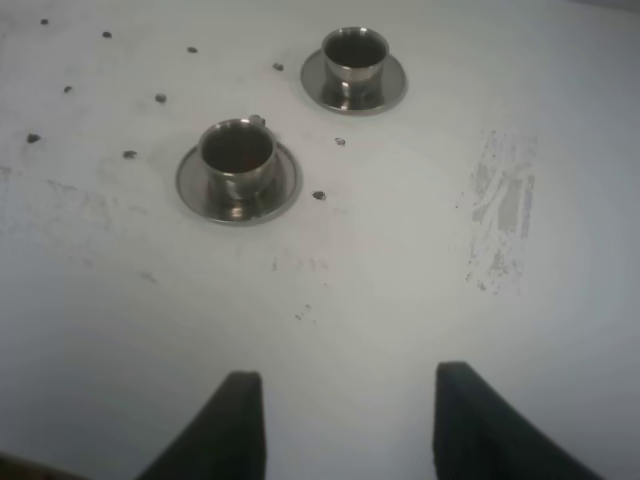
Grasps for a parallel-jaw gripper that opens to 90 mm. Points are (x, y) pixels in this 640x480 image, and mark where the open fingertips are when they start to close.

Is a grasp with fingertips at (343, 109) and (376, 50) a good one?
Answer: Yes

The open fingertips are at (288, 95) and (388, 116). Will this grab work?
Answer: No

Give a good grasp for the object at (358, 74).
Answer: [[309, 71], [396, 77]]

